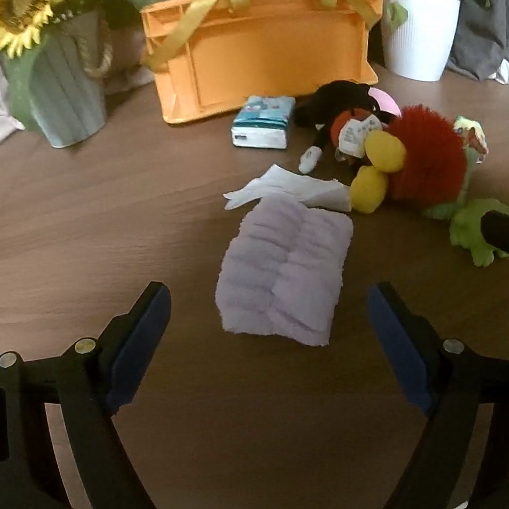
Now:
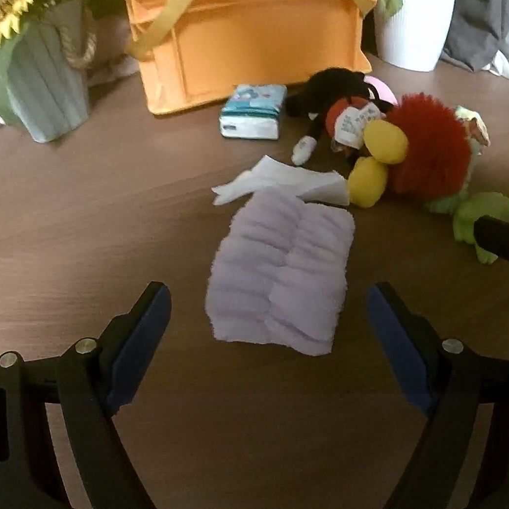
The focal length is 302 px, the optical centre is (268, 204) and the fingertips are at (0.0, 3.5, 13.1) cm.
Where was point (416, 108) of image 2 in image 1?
[414, 119]
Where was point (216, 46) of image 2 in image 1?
[227, 59]
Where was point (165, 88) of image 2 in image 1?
[179, 99]
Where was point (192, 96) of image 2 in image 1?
[205, 107]
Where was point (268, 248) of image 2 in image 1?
[272, 247]
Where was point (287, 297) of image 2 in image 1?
[289, 291]
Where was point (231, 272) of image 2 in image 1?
[238, 269]
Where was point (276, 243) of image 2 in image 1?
[280, 243]
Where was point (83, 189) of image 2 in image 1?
[100, 193]
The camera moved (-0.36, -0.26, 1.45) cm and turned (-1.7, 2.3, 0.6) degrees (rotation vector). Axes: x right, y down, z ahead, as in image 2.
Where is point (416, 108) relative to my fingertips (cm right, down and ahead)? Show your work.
In image 1: (414, 119)
Lens distortion: large, but it has little effect on this depth
Without the rotation = (414, 119) rotated by (1.7, -2.3, -0.6) degrees = (400, 109)
Shift in x = 400 - 416 = -16 px
Pixels from centre = 400 - 268 = 132 px
Depth = (focal length * move right - pixels from centre * move ahead) / shift = (302 * (-0.36) - 132 * 1.45) / (-16) = (-108.72 - 191.4) / (-16) = -300.12 / (-16) = 18.8 cm
Right of the camera: about 10.4 cm
Down from the camera: about -6.9 cm
Offset = (right, down, depth) - fingertips = (10.4, -6.9, 18.8) - (0.0, 3.5, 13.1) = (10.4, -10.4, 5.7) cm
Between the fingers? no
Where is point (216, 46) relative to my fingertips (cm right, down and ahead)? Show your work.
In image 1: (227, 59)
Lens distortion: too large to triangulate
Estimated depth: about 28.1 cm
Right of the camera: about -5.5 cm
Down from the camera: about -16.5 cm
Offset = (right, down, depth) - fingertips = (-5.5, -16.5, 28.1) - (0.0, 3.5, 13.1) = (-5.5, -20.0, 15.0) cm
Between the fingers? no
